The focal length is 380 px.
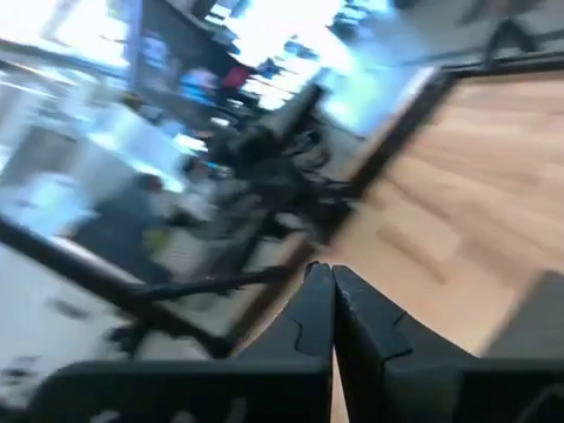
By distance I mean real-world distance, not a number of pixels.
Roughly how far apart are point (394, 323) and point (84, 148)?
421.4cm

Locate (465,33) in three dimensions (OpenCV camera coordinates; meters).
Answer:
(1.496, -1.447, 3.017)

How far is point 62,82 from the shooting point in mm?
3670

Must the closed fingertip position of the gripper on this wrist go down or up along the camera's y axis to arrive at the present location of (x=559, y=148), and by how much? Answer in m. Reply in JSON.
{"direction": "up", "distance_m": 0.091}

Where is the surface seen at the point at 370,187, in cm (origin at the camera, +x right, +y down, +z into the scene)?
(17.5, -4.7, 74.5)

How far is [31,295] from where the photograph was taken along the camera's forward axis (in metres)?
3.514

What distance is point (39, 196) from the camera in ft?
12.037

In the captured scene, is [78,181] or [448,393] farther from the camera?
[78,181]

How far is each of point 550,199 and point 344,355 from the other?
1.331 feet

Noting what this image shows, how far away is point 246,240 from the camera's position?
3.301 feet

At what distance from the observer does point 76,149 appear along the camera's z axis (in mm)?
3748

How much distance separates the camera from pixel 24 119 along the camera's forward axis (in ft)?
11.849

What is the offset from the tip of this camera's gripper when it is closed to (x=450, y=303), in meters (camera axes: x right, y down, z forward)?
(0.172, 0.083, 0.303)

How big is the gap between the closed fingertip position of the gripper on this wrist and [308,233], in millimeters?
677

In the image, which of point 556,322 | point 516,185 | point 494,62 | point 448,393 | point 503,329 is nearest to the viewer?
point 448,393

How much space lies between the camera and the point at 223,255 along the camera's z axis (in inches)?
40.74

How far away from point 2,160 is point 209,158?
3846 millimetres

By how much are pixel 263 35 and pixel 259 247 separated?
122.25 inches

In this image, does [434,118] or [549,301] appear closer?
[549,301]

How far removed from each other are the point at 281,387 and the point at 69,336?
420.0 cm

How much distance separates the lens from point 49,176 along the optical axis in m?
3.691

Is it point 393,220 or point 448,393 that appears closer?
point 448,393

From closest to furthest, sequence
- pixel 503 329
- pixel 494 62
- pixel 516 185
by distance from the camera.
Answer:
pixel 503 329, pixel 516 185, pixel 494 62

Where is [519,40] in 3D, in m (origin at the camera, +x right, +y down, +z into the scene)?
(0.388, -0.279, 0.600)

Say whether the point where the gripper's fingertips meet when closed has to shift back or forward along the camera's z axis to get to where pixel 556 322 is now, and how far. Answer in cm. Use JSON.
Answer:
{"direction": "forward", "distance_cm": 20.0}

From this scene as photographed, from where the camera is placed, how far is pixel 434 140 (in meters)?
0.651

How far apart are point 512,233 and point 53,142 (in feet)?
13.593
